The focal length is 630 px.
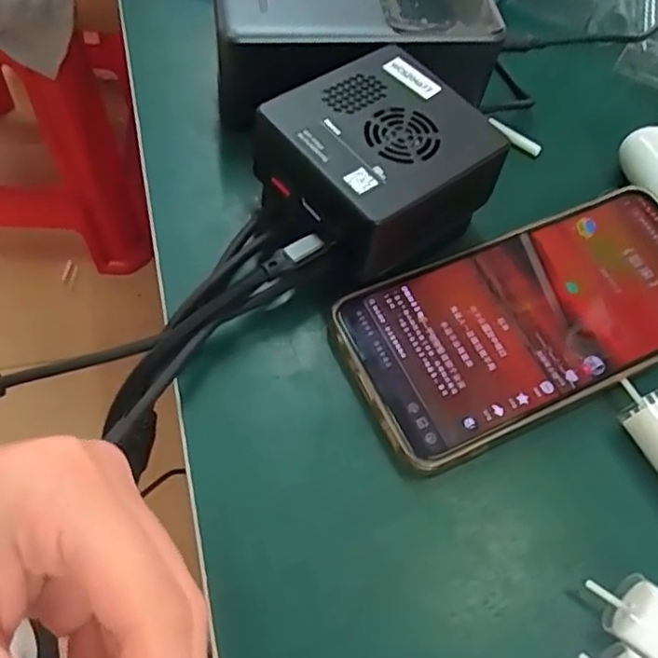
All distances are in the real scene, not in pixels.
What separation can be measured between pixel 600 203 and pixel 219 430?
19.7cm

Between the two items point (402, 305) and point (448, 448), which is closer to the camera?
point (448, 448)

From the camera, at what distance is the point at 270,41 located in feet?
0.886

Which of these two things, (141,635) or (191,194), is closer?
(141,635)

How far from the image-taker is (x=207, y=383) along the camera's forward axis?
9.47 inches

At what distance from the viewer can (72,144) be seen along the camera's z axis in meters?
1.232

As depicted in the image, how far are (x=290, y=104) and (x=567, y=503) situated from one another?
7.27 inches

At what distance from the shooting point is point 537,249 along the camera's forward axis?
0.270m

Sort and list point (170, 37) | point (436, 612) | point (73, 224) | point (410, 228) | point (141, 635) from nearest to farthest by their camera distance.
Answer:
1. point (141, 635)
2. point (436, 612)
3. point (410, 228)
4. point (170, 37)
5. point (73, 224)

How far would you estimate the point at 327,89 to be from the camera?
0.254 metres

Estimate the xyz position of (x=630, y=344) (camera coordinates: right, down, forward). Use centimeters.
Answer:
(12.0, 0.6, 24.9)

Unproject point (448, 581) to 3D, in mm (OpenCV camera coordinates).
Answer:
(42, 89, 221)

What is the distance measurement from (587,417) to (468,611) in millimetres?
86

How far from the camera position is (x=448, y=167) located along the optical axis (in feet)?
0.778

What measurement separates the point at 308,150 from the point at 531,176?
13.8cm

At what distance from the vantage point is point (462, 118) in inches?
9.93

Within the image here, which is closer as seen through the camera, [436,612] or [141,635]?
[141,635]

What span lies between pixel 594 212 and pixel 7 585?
26.1cm

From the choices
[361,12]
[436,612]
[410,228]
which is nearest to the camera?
[436,612]

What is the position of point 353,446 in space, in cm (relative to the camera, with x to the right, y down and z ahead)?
(0.9, 4.4, 23.2)

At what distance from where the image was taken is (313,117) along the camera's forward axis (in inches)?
9.59

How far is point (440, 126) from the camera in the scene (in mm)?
249

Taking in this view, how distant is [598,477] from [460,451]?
0.056 meters
